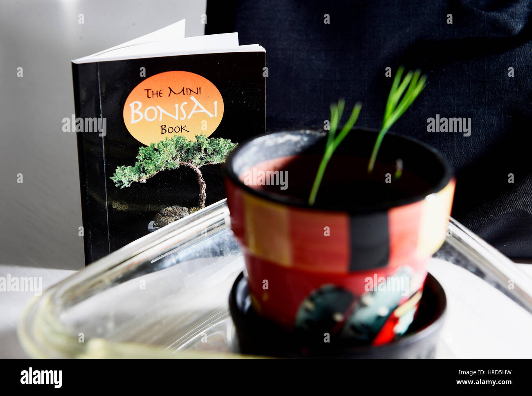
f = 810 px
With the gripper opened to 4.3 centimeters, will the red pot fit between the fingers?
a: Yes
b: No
b
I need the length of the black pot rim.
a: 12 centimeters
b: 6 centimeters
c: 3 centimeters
b
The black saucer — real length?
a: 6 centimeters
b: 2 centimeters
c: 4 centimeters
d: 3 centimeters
a
